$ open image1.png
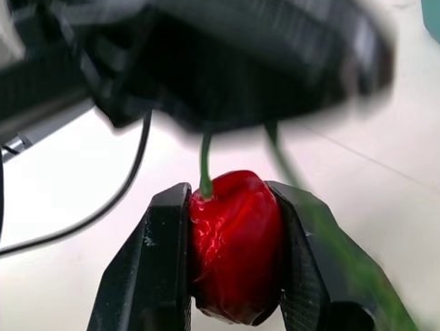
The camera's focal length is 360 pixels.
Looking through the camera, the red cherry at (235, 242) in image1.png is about 70 mm away.
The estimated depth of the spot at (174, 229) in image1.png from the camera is 67 mm.
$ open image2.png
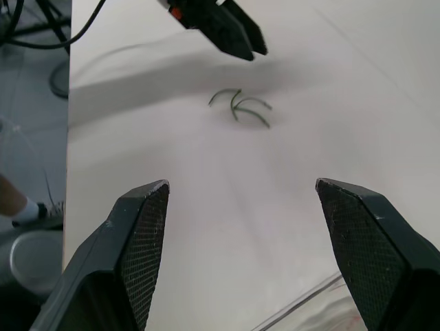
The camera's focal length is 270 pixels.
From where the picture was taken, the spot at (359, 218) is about 73 mm away.
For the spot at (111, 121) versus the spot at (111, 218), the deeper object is the spot at (111, 121).
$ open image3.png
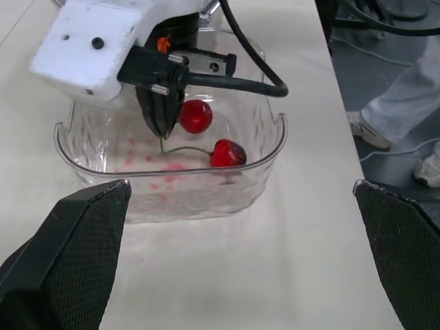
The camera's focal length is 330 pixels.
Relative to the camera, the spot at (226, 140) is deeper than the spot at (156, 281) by 56 mm.
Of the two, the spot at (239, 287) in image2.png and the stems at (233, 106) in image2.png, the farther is the stems at (233, 106) in image2.png.
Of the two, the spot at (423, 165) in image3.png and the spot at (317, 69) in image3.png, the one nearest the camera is the spot at (317, 69) in image3.png.
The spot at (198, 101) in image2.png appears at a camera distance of 322 mm.
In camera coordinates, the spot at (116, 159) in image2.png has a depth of 280 mm.
